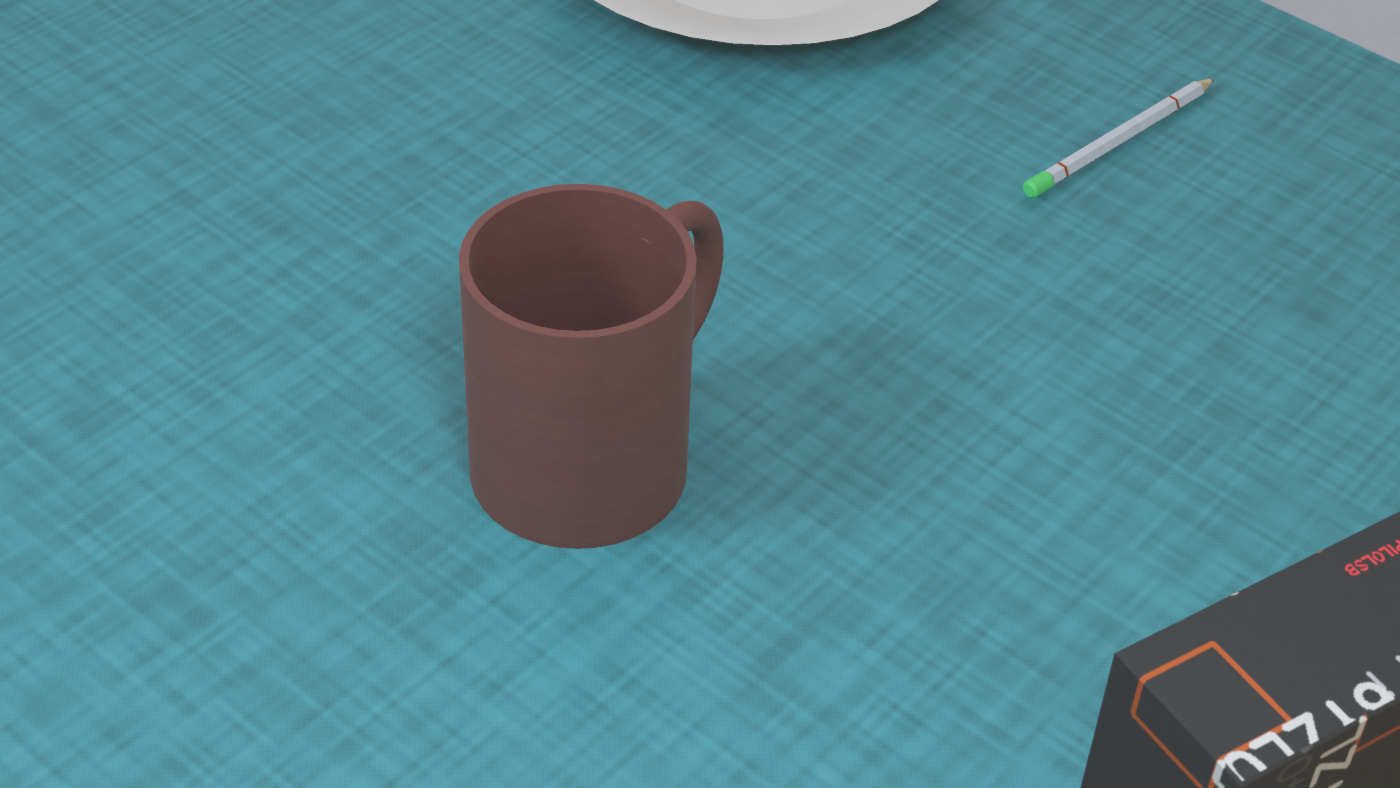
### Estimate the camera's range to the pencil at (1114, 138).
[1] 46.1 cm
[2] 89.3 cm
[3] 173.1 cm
2

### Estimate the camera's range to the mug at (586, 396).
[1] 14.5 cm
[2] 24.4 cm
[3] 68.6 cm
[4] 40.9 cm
3

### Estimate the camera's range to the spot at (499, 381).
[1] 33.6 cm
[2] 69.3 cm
2

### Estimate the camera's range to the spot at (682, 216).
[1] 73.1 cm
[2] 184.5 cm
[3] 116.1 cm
1

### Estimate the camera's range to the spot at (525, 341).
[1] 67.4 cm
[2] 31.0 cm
1

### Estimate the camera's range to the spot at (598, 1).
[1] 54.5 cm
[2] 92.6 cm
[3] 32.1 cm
2

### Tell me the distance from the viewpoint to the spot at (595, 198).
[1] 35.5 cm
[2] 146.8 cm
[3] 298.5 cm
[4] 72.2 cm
4

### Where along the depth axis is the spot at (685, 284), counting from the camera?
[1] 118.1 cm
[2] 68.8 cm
2

